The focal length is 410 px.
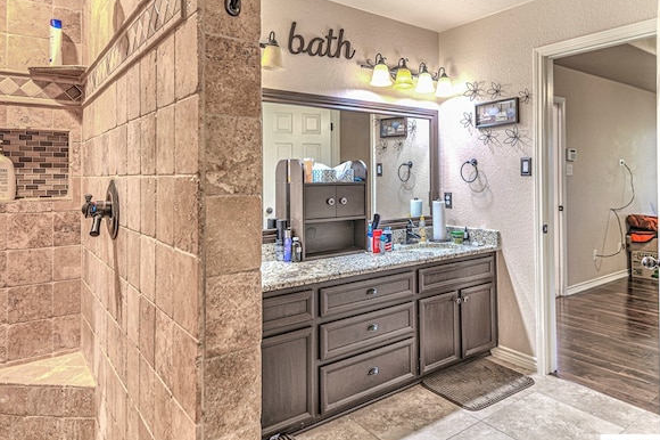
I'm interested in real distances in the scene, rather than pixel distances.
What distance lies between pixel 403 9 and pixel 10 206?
2.69 metres

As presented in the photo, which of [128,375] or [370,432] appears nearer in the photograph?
[128,375]

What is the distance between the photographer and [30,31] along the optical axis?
1.97 meters

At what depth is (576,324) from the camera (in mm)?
3774

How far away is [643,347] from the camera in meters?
3.18

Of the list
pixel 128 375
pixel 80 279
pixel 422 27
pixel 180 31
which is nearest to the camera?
pixel 180 31

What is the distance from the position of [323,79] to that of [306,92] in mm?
184

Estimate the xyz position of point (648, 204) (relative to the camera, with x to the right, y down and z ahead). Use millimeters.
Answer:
(4501, -216, 5793)

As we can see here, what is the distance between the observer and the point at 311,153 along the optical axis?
277 cm

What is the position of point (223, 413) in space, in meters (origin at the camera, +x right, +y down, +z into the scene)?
(-0.21, 0.38, 0.81)

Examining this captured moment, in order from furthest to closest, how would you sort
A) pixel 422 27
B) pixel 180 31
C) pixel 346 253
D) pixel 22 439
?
1. pixel 422 27
2. pixel 346 253
3. pixel 22 439
4. pixel 180 31

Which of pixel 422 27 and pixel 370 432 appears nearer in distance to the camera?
pixel 370 432

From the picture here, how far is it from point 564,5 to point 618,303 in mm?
3178

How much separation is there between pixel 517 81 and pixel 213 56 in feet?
9.05

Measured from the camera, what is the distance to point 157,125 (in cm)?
98

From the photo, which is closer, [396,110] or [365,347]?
[365,347]

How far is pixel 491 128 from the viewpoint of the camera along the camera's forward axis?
311 cm

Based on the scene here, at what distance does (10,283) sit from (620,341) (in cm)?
413

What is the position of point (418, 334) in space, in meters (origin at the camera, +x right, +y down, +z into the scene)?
(0.56, 0.73, 2.63)

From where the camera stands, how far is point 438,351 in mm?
2748

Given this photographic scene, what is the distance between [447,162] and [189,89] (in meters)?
2.92

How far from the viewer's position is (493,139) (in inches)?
122

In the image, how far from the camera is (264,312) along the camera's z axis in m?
2.02
